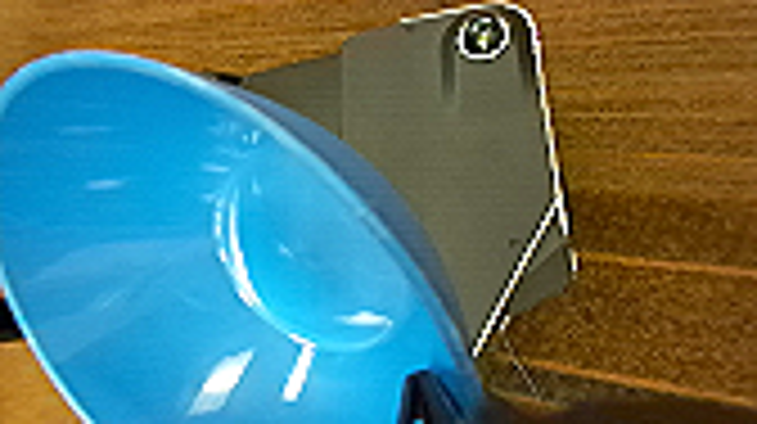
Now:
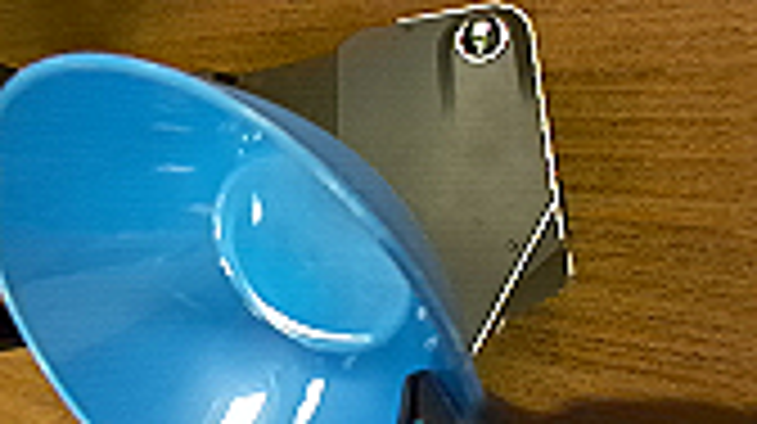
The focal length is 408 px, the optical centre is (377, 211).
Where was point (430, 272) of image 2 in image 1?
on the gripper
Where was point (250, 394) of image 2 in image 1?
out of view
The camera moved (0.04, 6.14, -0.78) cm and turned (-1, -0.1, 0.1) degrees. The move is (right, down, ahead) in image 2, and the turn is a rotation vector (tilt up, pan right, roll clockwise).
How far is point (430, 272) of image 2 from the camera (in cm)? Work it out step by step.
Match in image 1: it moves with the camera, so can't triangulate
Depth by eye ≈ 9.5 cm
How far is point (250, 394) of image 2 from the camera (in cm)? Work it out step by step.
Match in image 1: out of view, so can't triangulate
Depth by eye ≈ 18.2 cm
